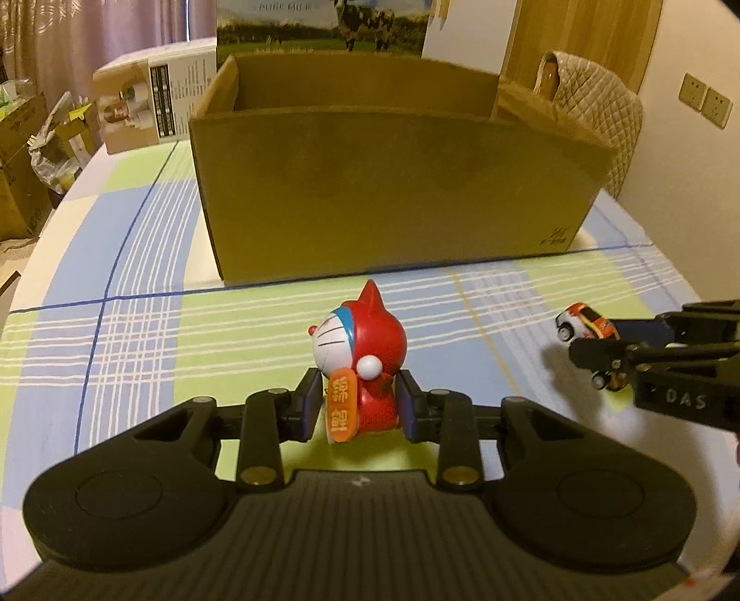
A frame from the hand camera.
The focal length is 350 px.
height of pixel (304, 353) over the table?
0.0 cm
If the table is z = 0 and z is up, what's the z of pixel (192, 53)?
12.7 cm
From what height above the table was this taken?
19.3 cm
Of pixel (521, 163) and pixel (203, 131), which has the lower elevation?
pixel (521, 163)
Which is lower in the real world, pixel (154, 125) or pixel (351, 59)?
pixel (154, 125)
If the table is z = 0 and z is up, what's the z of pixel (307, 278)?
0.0 cm
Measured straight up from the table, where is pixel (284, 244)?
3.5 cm
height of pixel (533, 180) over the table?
8.7 cm
